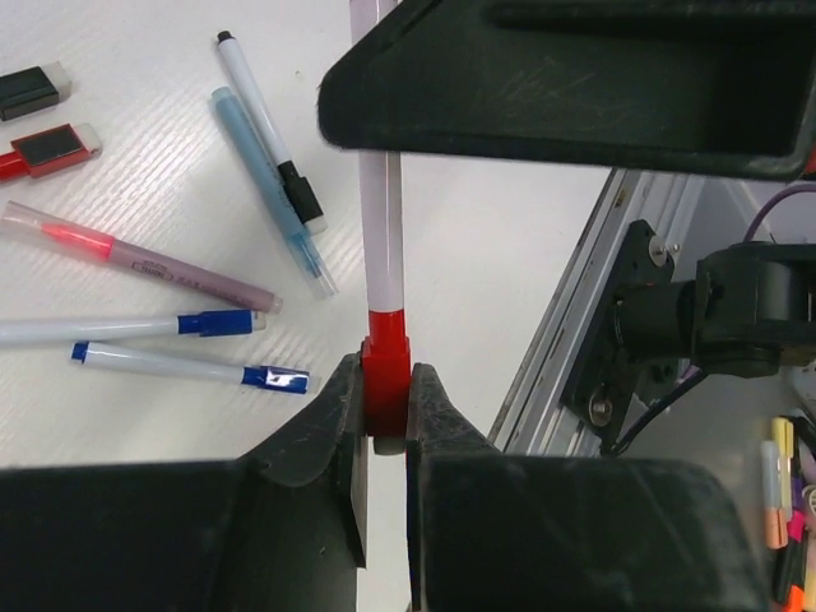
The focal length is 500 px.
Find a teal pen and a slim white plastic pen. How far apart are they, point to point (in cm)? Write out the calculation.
Teal pen: pixel (231, 114), depth ≈ 24.9 cm
Slim white plastic pen: pixel (92, 353), depth ≈ 20.9 cm
Difference in the image plane ≈ 12.5 cm
Depth difference = 24.9 - 20.9 = 4.0 cm
Straight-line distance = sqrt(difference in the image plane^2 + depth difference^2) = sqrt(12.5^2 + 4.0^2) = 13.1 cm
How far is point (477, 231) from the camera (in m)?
0.351
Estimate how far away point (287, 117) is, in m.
0.275
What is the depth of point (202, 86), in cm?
24.9
